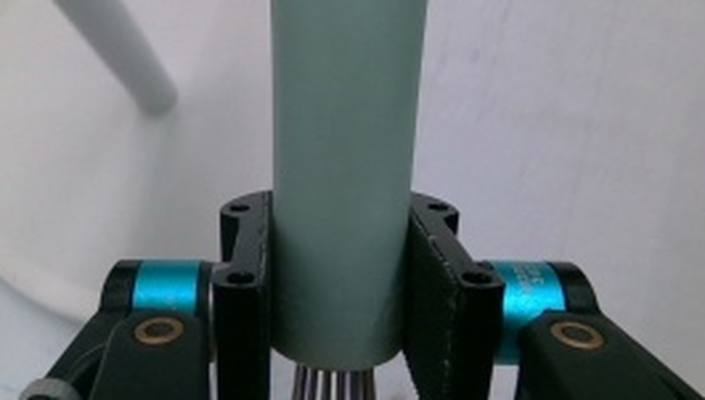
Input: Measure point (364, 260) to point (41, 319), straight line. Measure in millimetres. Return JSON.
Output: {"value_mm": 209}
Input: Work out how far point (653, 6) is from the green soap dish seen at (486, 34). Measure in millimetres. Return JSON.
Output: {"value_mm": null}
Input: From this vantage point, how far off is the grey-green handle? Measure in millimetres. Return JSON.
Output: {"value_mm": 81}
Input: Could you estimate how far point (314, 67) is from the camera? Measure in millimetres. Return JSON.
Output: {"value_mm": 79}
